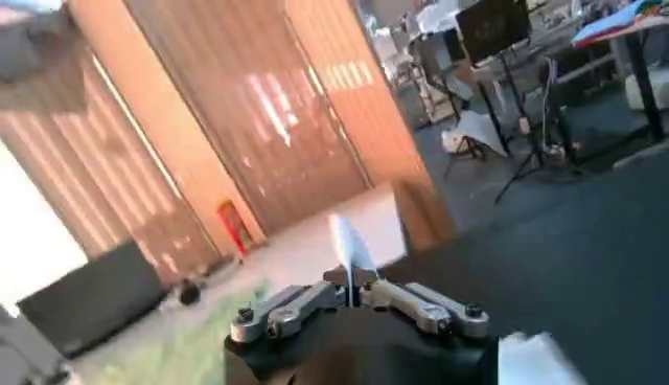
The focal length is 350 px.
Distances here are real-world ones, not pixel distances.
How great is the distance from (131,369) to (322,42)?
104.1cm

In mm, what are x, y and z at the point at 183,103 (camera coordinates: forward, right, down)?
(1299, -561, -338)

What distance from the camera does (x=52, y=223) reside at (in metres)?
1.547

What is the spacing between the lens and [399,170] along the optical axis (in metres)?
1.160

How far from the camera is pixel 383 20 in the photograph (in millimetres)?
7132

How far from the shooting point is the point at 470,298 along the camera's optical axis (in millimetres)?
474

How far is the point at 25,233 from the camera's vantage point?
1.524 meters

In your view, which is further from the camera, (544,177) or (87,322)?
(544,177)

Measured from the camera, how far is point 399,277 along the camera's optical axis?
1.997ft

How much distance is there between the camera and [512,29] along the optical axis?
6.490 ft

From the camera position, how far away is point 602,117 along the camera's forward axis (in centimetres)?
282.0

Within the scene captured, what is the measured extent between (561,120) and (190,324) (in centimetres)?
228.1

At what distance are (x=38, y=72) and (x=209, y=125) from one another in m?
0.858

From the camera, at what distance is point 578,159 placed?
86.89 inches

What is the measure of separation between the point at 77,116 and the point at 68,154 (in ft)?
0.575

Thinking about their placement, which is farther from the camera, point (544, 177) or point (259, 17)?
point (544, 177)

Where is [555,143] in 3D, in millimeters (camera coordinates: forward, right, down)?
(2290, 1496, -325)

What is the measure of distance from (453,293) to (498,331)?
0.103 m

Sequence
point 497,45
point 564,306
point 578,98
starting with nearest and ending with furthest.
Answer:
1. point 564,306
2. point 497,45
3. point 578,98

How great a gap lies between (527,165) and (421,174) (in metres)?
2.011

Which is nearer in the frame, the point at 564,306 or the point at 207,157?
the point at 564,306

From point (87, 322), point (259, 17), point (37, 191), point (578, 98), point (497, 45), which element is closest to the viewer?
point (87, 322)

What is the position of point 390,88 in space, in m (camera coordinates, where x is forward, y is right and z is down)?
(0.933, 0.158, -0.282)
